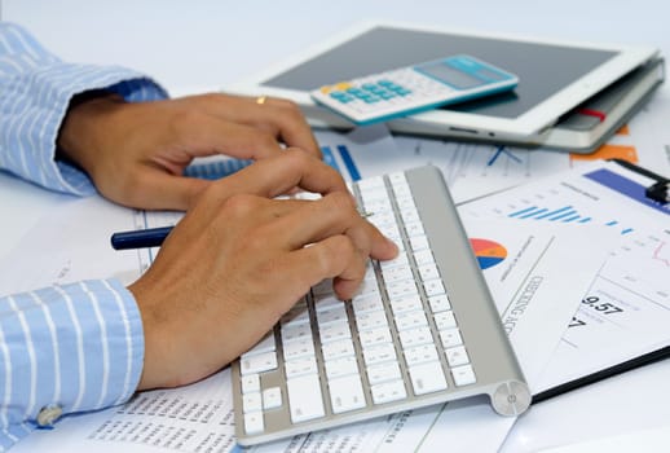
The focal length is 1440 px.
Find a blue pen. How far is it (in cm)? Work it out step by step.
Location: (140, 238)
Edge pixels: (111, 242), (171, 231)
Apparent size = √((171 - 111)² + (242 - 231)²) = 61 px
Real size ≈ 3.4 cm
Distance from the camera = focal length · real size / apparent size = 1440 · 3.4 / 61 = 80.3 cm
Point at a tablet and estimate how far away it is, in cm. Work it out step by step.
Location: (471, 119)
Edge pixels: (234, 88), (657, 57)
Apparent size = √((657 - 234)² + (88 - 57)²) = 424 px
Real size ≈ 29.0 cm
Distance from the camera = focal length · real size / apparent size = 1440 · 29.0 / 424 = 98.5 cm
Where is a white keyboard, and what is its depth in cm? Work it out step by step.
Location: (383, 330)
Edge pixels: (238, 441), (474, 258)
Apparent size = √((474 - 238)² + (441 - 258)²) = 299 px
Real size ≈ 14.9 cm
Distance from the camera = focal length · real size / apparent size = 1440 · 14.9 / 299 = 71.8 cm
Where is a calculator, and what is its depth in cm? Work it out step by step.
Location: (413, 88)
Edge pixels: (317, 101), (514, 75)
Apparent size = √((514 - 317)² + (101 - 75)²) = 199 px
Real size ≈ 13.0 cm
Distance from the camera = focal length · real size / apparent size = 1440 · 13.0 / 199 = 94.1 cm
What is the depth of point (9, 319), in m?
0.71
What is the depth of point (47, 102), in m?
0.95
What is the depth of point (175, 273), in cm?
74.5
